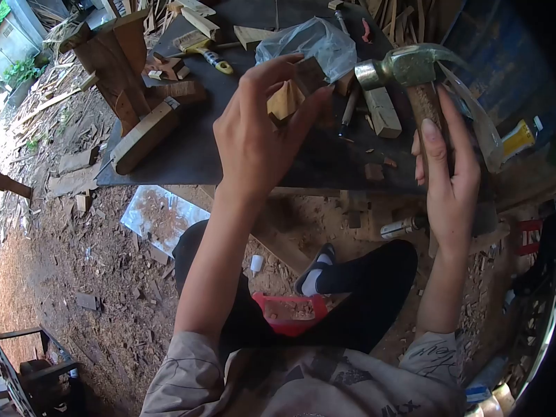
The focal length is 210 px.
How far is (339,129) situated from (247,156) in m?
0.175

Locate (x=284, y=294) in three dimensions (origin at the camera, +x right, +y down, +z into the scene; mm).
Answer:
(39, 429, 1013)

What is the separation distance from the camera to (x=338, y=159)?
26.8 centimetres

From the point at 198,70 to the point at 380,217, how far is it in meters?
0.938

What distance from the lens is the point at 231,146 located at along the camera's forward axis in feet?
0.561

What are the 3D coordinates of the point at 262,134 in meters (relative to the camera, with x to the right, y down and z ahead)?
(-0.011, -0.055, 0.151)

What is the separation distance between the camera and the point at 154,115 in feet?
0.796

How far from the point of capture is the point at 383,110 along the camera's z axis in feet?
0.897

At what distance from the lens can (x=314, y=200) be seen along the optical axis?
108.5 centimetres

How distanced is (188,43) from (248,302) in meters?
0.559

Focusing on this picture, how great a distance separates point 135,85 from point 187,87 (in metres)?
0.086

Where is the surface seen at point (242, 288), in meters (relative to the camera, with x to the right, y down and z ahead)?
(-0.069, 0.164, 0.410)

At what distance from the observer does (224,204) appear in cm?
22.5

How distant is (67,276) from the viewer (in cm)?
93.5

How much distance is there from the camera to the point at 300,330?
53.5 cm

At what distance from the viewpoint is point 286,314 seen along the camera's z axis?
989mm
